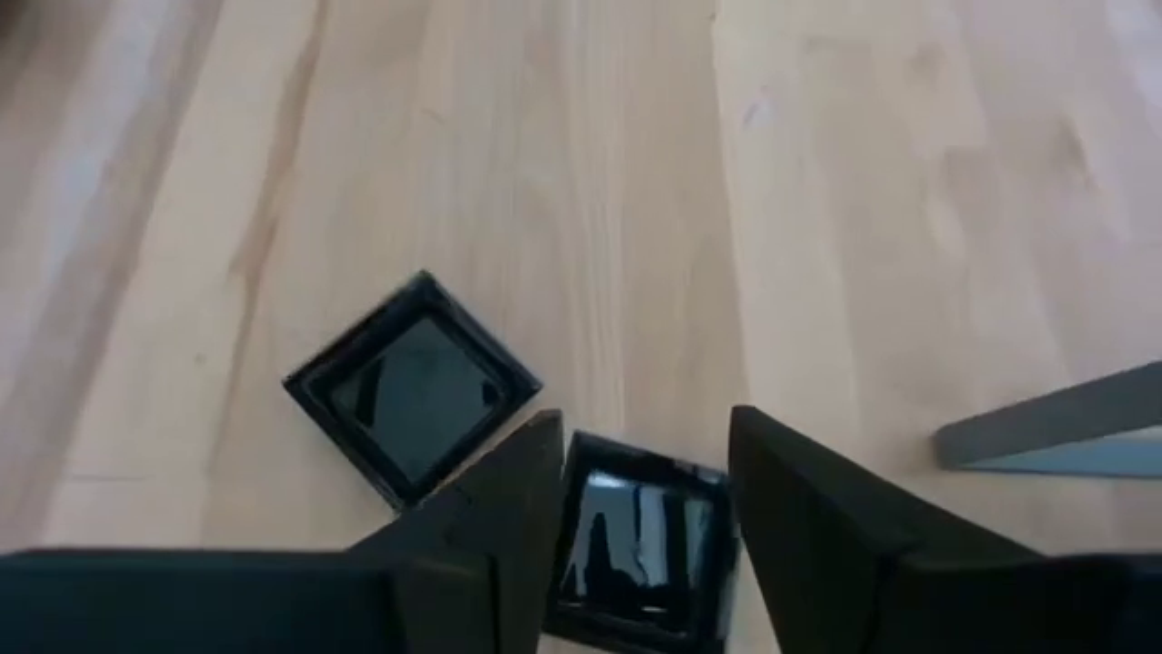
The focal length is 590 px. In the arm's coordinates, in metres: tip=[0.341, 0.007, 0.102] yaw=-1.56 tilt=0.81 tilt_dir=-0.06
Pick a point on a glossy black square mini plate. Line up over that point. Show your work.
Glossy black square mini plate: at (413, 387)
Where the gripper would land: (594, 513)
Gap right in the picture ≈ -0.065 m
Gap up in the picture ≈ 0.041 m
Picture right, in the arm's axes = (cos(yaw), sin(yaw)) = (cos(-1.56), sin(-1.56)) = (0.011, -1.000)
Picture up, in the arm's axes = (-sin(yaw), cos(yaw)) = (1.000, 0.011)
Move = gap right · picture right + gap up · picture up = -0.065 · (0.011, -1.000) + 0.041 · (1.000, 0.011) = (0.040, 0.065) m
Goal = tip + move = (0.341, 0.007) + (0.040, 0.065) = (0.381, 0.072) m
Distance to move = √(0.040² + 0.065²) = 0.076 m
Lined up to begin with (within 0.02 m)? 0.076 ≥ 0.02, so no
